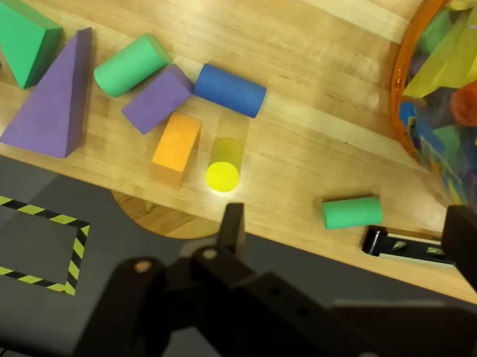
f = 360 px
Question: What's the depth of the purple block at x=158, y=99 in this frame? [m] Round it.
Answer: Approximately 0.40m.

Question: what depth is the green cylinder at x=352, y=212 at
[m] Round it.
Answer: The depth is 0.47m.

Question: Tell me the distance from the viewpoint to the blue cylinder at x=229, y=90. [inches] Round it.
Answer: Around 15in.

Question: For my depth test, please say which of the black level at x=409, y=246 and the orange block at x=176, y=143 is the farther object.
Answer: That's the black level.

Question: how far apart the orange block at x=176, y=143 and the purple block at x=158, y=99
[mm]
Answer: I get 54mm.

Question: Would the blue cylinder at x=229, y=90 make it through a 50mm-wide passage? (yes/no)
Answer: Yes.

